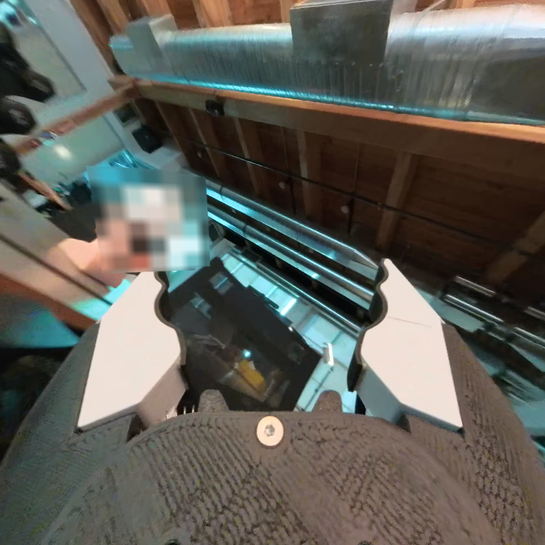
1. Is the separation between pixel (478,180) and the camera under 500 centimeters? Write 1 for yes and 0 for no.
1
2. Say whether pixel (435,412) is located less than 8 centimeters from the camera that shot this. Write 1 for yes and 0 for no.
1
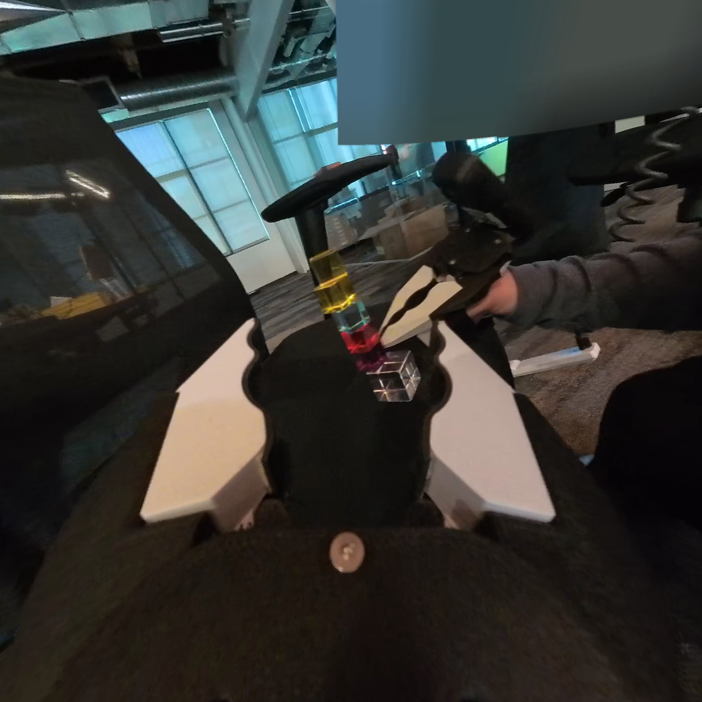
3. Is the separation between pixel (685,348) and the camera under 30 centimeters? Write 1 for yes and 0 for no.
0
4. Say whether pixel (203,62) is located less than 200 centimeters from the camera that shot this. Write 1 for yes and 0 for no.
0
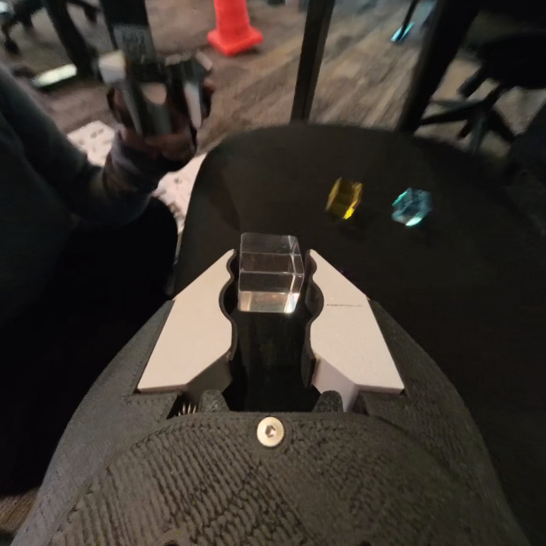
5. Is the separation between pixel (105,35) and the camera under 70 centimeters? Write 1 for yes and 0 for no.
0
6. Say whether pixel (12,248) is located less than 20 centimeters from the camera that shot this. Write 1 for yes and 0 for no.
0
